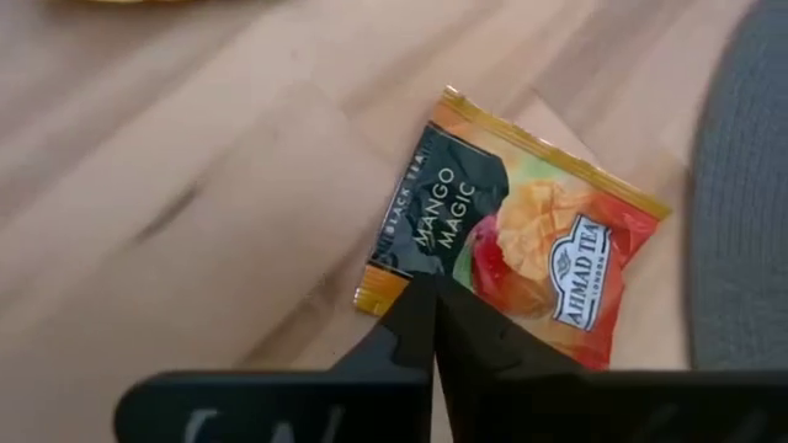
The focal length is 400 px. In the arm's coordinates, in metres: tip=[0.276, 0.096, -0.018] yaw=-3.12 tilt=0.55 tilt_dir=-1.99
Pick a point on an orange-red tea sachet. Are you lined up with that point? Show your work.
Orange-red tea sachet: pixel (530, 233)
Going straight down, the gripper lands at: (433, 294)
Error right in the image: about 0.024 m
Error up in the image: about 0.016 m
Image right, in the arm's axes = (cos(yaw), sin(yaw)) = (cos(-3.12), sin(-3.12)) = (-1.000, -0.022)
Image up, in the arm's axes = (-sin(yaw), cos(yaw)) = (0.022, -1.000)
Move = error right * image right + error up * image up = 0.024 * (-1.000, -0.022) + 0.016 * (0.022, -1.000) = (-0.024, -0.017) m
Goal = tip + move = (0.276, 0.096) + (-0.024, -0.017) = (0.252, 0.079) m
Distance to move = sqrt((-0.024)^2 + (-0.017)^2) = 0.029 m
Lined up (within 0.02 m)? 0.029 >= 0.02, so no
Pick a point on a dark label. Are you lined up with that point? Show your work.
Dark label: pixel (448, 204)
Going straight down, the gripper lands at: (433, 294)
Error right in the image: about 0.001 m
Error up in the image: about 0.023 m
Image right, in the arm's axes = (cos(yaw), sin(yaw)) = (cos(-3.12), sin(-3.12)) = (-1.000, -0.022)
Image up, in the arm's axes = (-sin(yaw), cos(yaw)) = (0.022, -1.000)
Move = error right * image right + error up * image up = 0.001 * (-1.000, -0.022) + 0.023 * (0.022, -1.000) = (0.000, -0.023) m
Goal = tip + move = (0.276, 0.096) + (0.000, -0.023) = (0.276, 0.073) m
Distance to move = sqrt(0.000^2 + (-0.023)^2) = 0.023 m
Lined up (within 0.02 m)? 0.023 >= 0.02, so no
